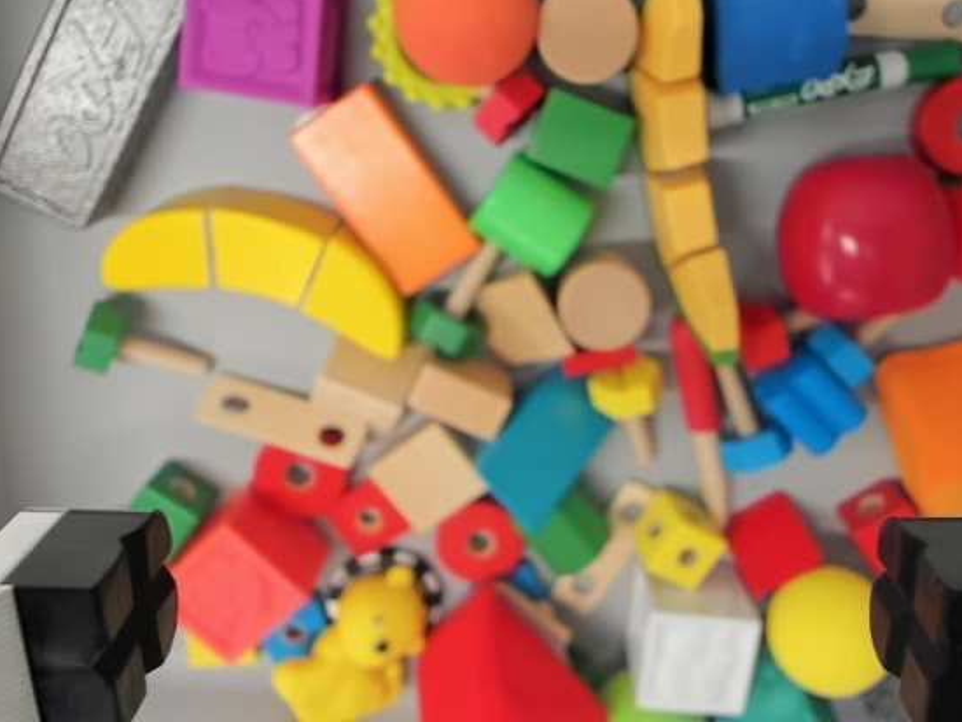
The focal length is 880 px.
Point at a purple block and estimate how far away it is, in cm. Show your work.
Position in the image: (261, 35)
Edges: (186, 17), (340, 40)
Size in pixels = sqrt((340 - 186)**2 + (40 - 17)**2) = 156 px
True size ~ 6.2 cm
Distance from the camera = focal length * true size / size in pixels = 880 * 6.2 / 156 = 35.0 cm
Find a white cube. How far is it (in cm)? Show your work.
Position in the image: (693, 642)
Edges: (627, 638), (759, 638)
Size in pixels = 759 - 627 = 132 px
True size ~ 7.0 cm
Distance from the camera = focal length * true size / size in pixels = 880 * 7.0 / 132 = 46.7 cm
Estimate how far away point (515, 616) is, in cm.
45.8
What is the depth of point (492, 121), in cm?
39.8
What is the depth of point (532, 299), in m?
0.414
